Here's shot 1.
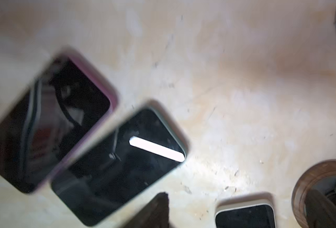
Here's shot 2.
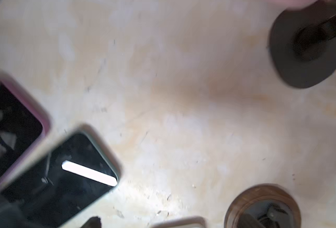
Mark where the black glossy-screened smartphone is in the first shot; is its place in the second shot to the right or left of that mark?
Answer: left
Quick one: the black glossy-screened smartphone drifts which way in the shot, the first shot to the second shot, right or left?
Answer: left
